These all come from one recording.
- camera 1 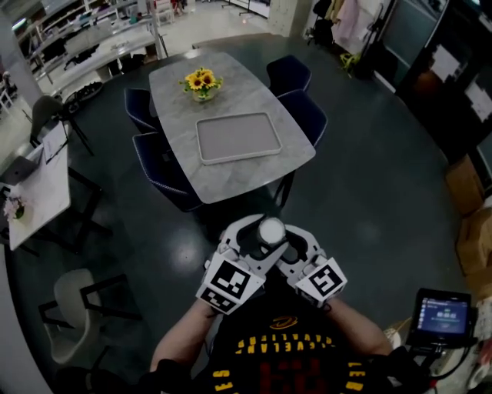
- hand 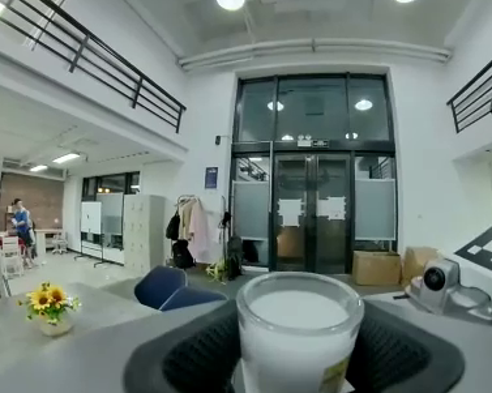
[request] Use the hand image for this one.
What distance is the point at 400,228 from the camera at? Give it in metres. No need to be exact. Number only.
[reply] 3.0
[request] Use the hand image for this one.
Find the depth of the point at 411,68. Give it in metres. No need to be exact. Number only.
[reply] 3.0
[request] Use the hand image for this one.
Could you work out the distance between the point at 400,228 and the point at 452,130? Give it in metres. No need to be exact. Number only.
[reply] 2.5
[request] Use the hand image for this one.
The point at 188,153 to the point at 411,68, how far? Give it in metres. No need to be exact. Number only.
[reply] 5.5
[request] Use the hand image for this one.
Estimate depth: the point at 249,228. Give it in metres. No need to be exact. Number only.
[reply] 4.2
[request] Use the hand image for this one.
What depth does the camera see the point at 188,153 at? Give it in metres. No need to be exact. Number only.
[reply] 4.6
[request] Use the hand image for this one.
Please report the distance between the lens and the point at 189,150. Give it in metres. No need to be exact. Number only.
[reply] 4.6
